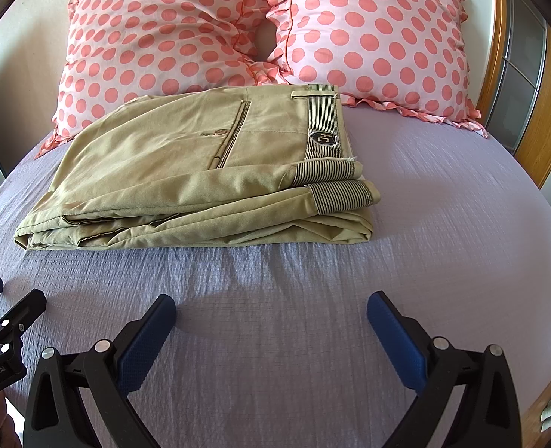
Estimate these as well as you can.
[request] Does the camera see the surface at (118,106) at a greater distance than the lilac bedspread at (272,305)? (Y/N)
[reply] Y
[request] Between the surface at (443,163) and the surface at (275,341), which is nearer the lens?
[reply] surface at (275,341)
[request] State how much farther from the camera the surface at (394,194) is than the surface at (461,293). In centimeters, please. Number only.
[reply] 6.0
